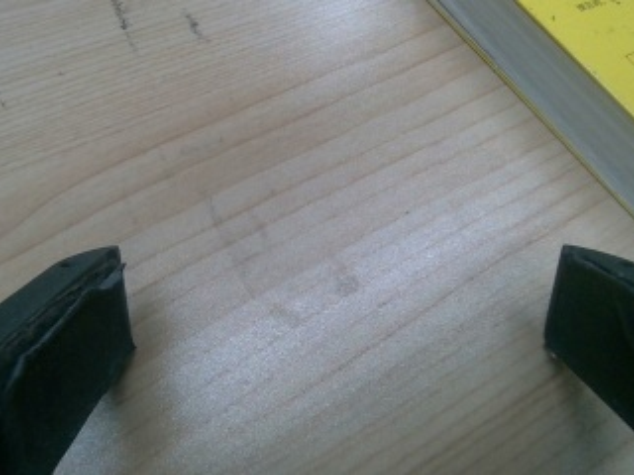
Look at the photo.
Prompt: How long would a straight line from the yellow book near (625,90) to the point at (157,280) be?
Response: 12.4 centimetres

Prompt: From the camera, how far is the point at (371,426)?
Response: 9.1 centimetres

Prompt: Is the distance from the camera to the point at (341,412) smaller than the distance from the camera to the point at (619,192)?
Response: yes

